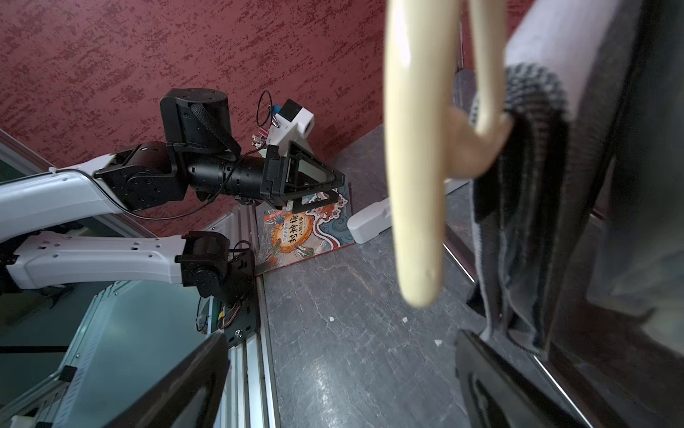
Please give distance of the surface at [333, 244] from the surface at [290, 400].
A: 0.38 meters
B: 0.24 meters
B
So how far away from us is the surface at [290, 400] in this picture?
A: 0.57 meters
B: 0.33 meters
B
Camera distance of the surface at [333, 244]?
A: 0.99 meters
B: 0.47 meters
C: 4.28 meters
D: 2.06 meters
B
